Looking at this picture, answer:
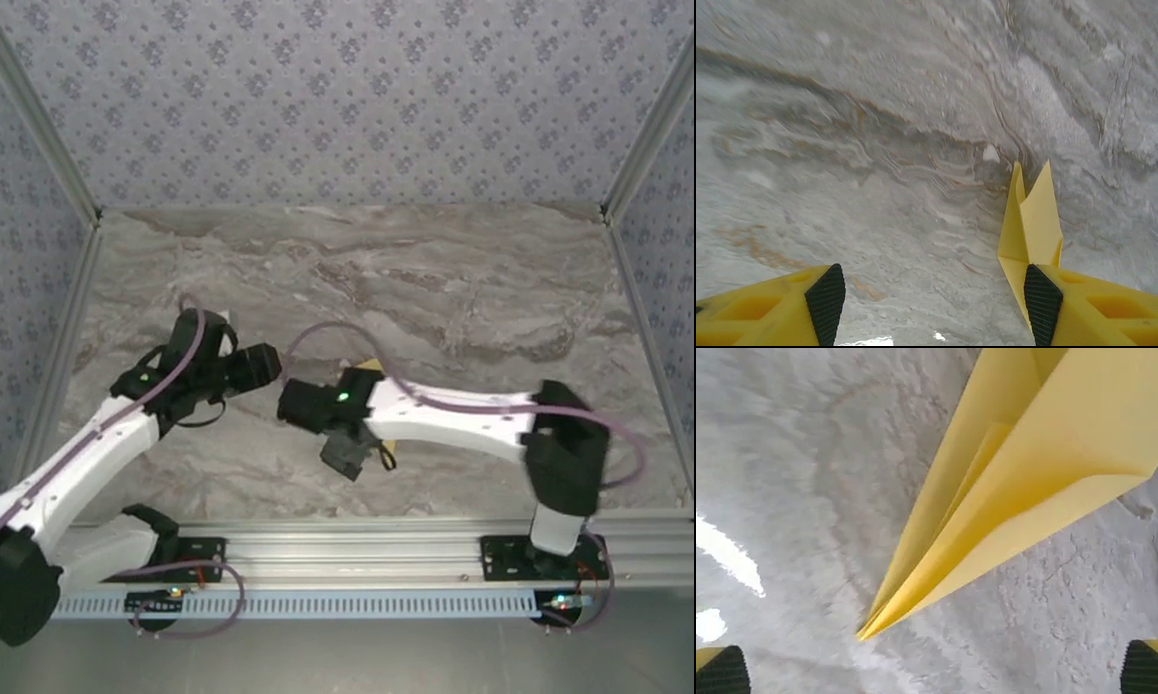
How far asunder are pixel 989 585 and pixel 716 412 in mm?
115

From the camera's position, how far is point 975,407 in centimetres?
14.8

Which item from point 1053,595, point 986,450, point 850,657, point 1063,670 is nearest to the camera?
point 986,450

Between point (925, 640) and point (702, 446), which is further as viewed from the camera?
point (925, 640)

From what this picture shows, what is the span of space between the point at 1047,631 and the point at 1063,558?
37 mm

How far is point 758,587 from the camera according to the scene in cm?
15.2

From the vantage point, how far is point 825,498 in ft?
0.479

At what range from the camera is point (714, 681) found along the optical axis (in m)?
0.084

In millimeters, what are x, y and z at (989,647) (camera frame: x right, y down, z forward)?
(26, 53, 202)

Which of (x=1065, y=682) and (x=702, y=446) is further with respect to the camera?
(x=1065, y=682)

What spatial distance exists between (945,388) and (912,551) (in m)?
0.058

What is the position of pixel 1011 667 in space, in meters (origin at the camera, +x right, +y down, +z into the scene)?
(0.038, 0.065, 0.213)

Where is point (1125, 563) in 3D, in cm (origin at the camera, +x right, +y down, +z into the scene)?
(8.7, 1.9, 20.8)

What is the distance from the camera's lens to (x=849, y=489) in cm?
14.7

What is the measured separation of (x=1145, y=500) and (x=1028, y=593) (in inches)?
2.47

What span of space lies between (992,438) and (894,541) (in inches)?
1.90

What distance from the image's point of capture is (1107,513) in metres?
0.191

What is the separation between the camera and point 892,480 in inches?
5.95

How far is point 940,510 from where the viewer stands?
162 millimetres

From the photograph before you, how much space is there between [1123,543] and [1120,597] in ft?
0.098

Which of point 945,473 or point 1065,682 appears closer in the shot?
point 945,473

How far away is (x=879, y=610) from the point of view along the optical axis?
0.565 feet

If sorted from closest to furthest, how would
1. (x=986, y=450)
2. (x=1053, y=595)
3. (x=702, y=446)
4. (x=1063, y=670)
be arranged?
(x=702, y=446)
(x=986, y=450)
(x=1053, y=595)
(x=1063, y=670)
